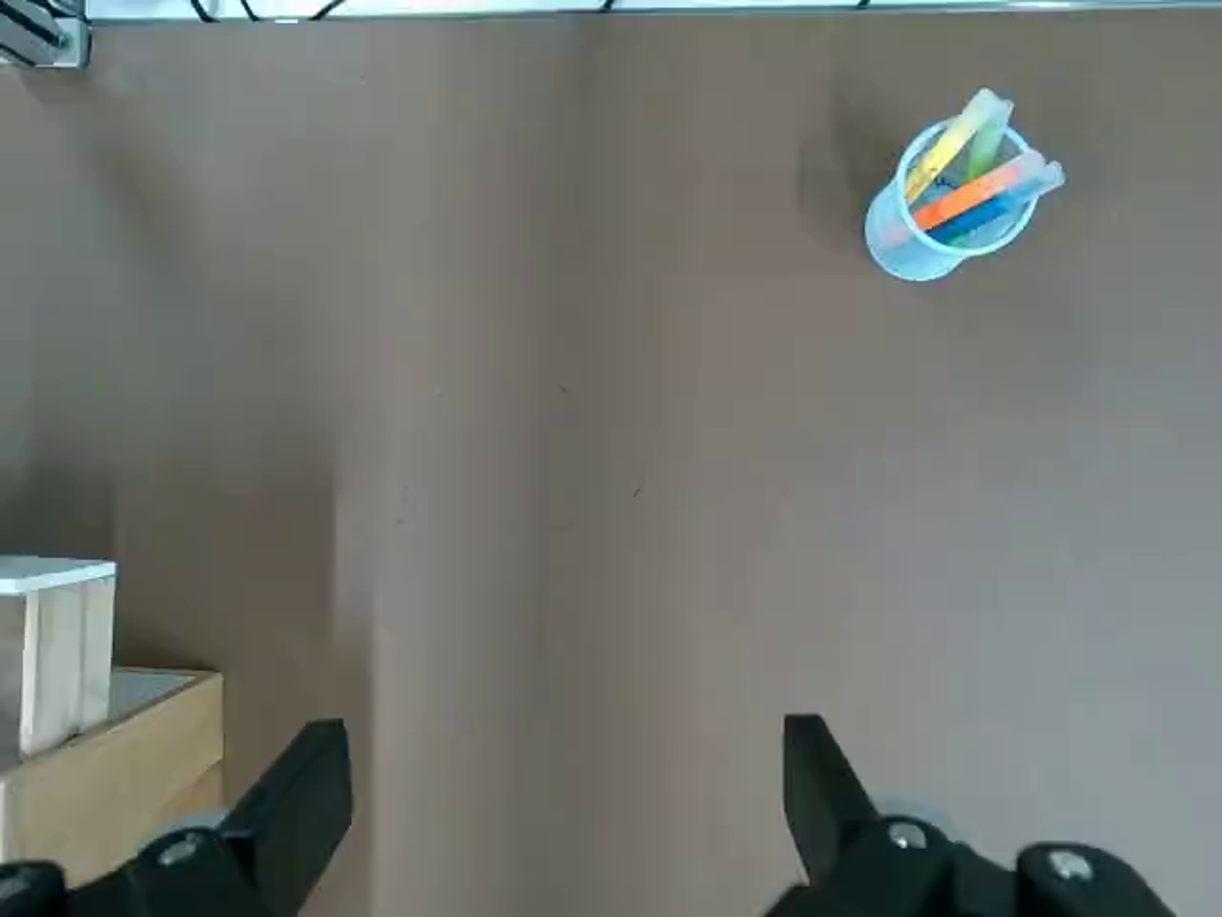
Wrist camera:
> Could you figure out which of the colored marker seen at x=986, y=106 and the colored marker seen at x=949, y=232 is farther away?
colored marker seen at x=949, y=232
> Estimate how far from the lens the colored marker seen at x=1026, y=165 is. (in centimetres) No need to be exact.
45
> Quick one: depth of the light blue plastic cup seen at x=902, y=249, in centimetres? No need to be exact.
53
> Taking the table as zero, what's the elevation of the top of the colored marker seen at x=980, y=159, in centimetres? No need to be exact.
11
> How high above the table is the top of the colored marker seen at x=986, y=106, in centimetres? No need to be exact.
12
